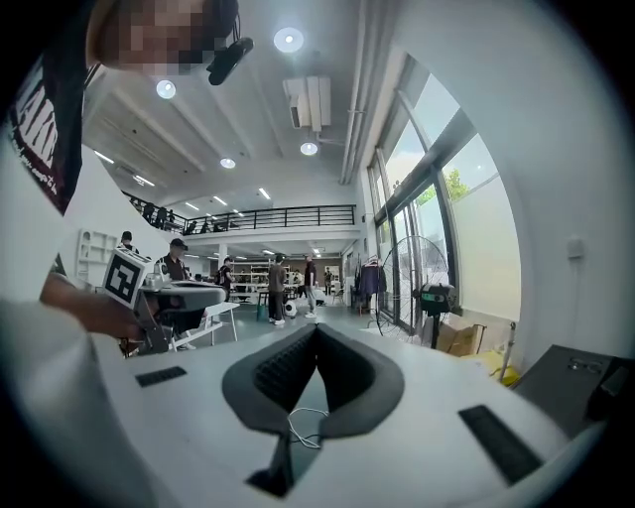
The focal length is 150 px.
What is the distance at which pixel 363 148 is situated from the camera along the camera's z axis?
140.77 inches

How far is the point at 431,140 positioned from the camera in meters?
1.471

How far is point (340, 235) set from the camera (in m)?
5.050

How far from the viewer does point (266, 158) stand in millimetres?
5117

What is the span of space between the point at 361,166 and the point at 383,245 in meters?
2.618

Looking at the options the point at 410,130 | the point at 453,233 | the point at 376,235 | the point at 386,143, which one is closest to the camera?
the point at 453,233

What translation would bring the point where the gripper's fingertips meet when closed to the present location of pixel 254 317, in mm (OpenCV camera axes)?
(-1565, 1673, 3326)

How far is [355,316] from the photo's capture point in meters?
3.635

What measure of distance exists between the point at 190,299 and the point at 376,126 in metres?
4.254

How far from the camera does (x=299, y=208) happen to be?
17.677 feet

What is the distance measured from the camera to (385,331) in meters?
2.442

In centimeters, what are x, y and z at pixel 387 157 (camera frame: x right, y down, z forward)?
(168.9, -221.2, 303.5)

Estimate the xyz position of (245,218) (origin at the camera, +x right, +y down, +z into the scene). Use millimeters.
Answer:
(-2799, -1229, 5503)

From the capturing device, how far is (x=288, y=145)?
4.501 m

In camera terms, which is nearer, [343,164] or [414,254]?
[414,254]

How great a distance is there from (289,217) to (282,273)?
270.4 centimetres

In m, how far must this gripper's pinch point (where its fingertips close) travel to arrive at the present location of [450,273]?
2.055

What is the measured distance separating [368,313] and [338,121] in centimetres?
540.0

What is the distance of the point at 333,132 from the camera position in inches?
149.55

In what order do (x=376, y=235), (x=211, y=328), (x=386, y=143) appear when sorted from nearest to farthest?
(x=211, y=328), (x=386, y=143), (x=376, y=235)

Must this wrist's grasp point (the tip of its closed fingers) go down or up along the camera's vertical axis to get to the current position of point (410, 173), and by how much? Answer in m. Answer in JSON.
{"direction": "up", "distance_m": 1.302}

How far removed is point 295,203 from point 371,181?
9.438 feet

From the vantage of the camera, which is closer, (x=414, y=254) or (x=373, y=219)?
(x=414, y=254)

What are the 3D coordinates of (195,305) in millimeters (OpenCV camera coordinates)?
(-187, 86, 187)

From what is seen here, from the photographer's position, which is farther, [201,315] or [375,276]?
[375,276]

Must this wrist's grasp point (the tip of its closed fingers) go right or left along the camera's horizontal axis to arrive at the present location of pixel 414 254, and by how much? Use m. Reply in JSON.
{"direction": "right", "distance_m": 1.617}

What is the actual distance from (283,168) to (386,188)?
399.3 cm
